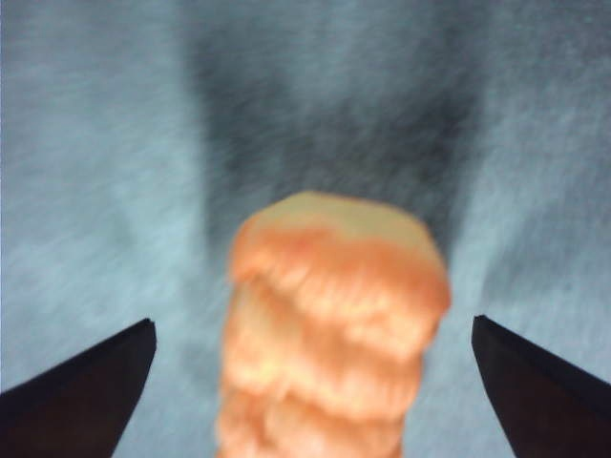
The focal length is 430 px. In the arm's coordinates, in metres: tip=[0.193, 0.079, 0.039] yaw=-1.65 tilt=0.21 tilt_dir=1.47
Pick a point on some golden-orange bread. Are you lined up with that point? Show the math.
Golden-orange bread: pixel (334, 325)
Spot straight below the gripper: (316, 331)
Gap right in the picture ≈ 0.007 m
Gap up in the picture ≈ 0.013 m
Picture right, in the arm's axes = (cos(yaw), sin(yaw)) = (cos(-1.65), sin(-1.65)) = (-0.079, -0.997)
Picture up, in the arm's axes = (-sin(yaw), cos(yaw)) = (0.997, -0.079)
Move = gap right · picture right + gap up · picture up = 0.007 · (-0.079, -0.997) + 0.013 · (0.997, -0.079) = (0.012, -0.008) m
Target = tip + move = (0.193, 0.079) + (0.012, -0.008) = (0.205, 0.071) m
Length of the move = √(0.012² + (-0.008)²) = 0.014 m
Lined up (within 0.02 m)? 0.014 < 0.02, so yes
